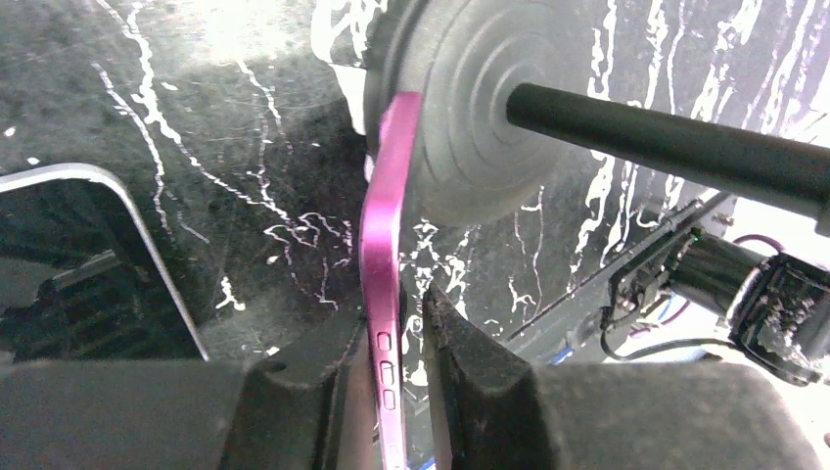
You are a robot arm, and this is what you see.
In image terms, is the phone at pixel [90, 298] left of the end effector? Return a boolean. True
